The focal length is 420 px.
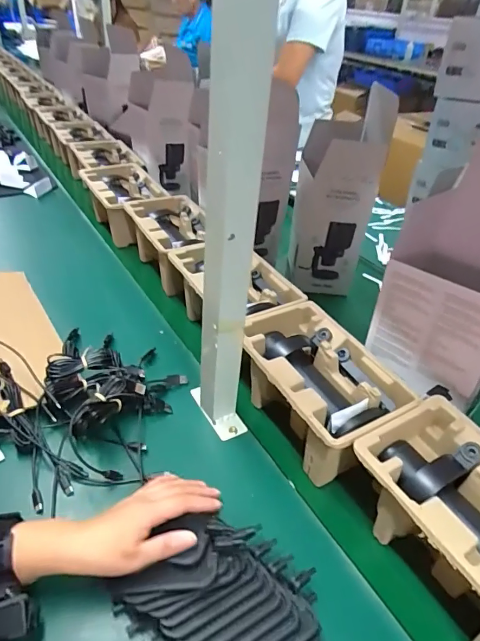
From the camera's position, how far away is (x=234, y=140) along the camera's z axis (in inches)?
16.90

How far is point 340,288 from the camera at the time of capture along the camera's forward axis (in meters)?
0.851

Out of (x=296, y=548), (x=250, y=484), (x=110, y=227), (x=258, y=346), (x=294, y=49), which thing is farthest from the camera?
(x=294, y=49)

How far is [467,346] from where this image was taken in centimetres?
50.2

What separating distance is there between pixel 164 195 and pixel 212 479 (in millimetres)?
644

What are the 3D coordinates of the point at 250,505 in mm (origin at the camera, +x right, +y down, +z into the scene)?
(12, 214, 490)

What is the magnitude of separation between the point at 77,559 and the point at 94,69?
4.800 feet

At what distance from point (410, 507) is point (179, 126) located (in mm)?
982

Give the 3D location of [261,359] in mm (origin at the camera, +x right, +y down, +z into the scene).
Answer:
(28, 50, 537)

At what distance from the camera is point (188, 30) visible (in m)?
2.150

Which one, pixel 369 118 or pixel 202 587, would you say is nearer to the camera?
pixel 202 587

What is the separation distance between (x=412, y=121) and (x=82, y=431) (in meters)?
2.291

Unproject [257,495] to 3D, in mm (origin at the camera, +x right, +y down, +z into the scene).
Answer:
(21, 207, 499)

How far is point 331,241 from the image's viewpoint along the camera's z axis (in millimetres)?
791

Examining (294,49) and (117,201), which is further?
(294,49)

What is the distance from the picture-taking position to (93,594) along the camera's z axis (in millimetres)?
409

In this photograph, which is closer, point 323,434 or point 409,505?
point 409,505

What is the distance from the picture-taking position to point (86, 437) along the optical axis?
0.542 meters

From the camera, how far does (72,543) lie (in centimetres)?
38.3

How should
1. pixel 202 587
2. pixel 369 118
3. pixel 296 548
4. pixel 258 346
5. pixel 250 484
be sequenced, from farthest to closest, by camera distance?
pixel 369 118, pixel 258 346, pixel 250 484, pixel 296 548, pixel 202 587

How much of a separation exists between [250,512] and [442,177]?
20.22 inches

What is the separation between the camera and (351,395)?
0.538 m

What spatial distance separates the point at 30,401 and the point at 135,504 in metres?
0.237
